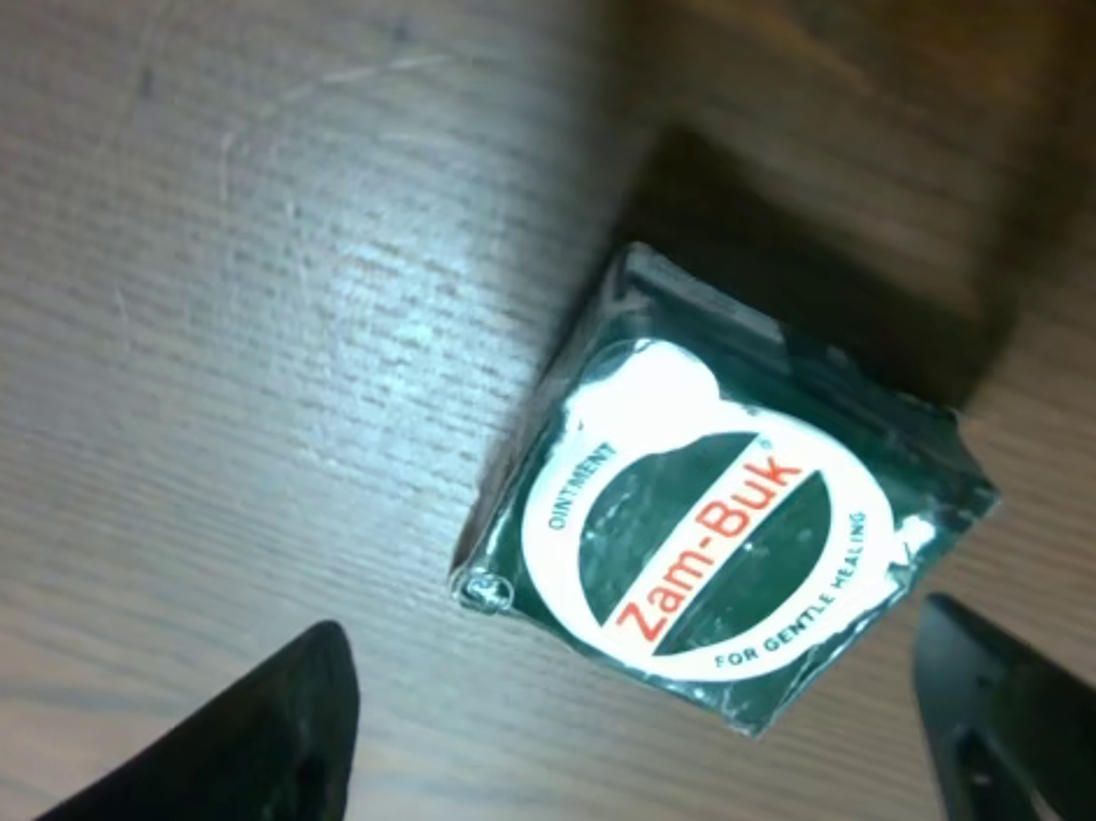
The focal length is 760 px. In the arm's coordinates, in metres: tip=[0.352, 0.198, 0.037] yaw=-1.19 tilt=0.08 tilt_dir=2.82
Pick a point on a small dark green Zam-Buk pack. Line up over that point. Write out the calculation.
Small dark green Zam-Buk pack: at (731, 494)
Where the gripper would land: (620, 580)
Gap right in the image ≈ 0.015 m
Gap up in the image ≈ 0.014 m
Image right, in the arm's axes = (cos(yaw), sin(yaw)) = (cos(-1.19), sin(-1.19)) = (0.372, -0.928)
Image up, in the arm's axes = (-sin(yaw), cos(yaw)) = (0.928, 0.372)
Move = gap right × image right + gap up × image up = 0.015 × (0.372, -0.928) + 0.014 × (0.928, 0.372) = (0.019, -0.009) m
Goal = tip + move = (0.352, 0.198) + (0.019, -0.009) = (0.371, 0.189) m
Distance to move = √(0.019² + (-0.009)²) = 0.021 m
Already lined up (within 0.02 m)? 0.021 ≥ 0.02, so no
